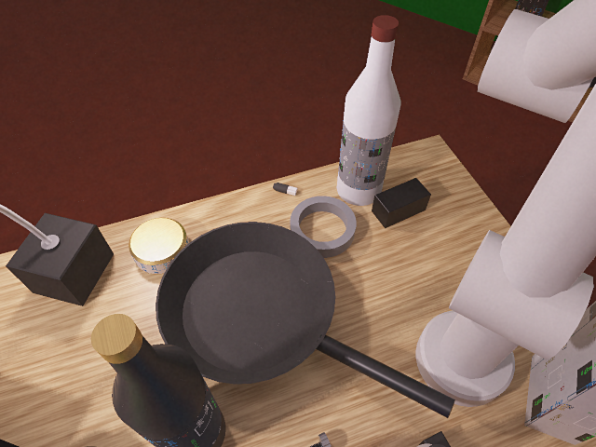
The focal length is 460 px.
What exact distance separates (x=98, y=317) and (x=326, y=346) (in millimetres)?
325

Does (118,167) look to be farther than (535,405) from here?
Yes

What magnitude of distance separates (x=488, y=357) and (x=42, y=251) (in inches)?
22.51

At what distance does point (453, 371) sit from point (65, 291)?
20.32 inches

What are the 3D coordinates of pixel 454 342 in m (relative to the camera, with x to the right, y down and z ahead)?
(0.181, 0.137, 0.533)

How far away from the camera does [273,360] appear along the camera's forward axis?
1.990 ft

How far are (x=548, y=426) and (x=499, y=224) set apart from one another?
1.022 feet

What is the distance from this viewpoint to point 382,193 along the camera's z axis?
0.724m

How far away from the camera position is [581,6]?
367 millimetres

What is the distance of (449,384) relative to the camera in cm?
55.8

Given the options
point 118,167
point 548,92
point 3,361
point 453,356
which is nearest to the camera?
point 548,92

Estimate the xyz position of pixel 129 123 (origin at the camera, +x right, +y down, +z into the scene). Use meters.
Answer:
(-0.778, -0.463, 2.132)

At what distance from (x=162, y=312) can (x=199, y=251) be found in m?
0.107

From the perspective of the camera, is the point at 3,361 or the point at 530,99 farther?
the point at 3,361

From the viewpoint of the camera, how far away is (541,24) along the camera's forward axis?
0.458 metres

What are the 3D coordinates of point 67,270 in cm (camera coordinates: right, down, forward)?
(-30.2, 6.2, 60.4)

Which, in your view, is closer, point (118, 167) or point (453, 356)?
point (453, 356)

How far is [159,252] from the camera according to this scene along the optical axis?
669mm

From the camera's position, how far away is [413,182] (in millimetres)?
737

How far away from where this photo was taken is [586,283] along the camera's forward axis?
407 mm

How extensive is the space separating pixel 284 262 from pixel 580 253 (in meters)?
0.410

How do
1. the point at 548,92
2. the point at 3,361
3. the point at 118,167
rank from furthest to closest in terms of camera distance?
the point at 118,167 > the point at 3,361 > the point at 548,92

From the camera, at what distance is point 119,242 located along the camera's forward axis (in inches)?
28.42
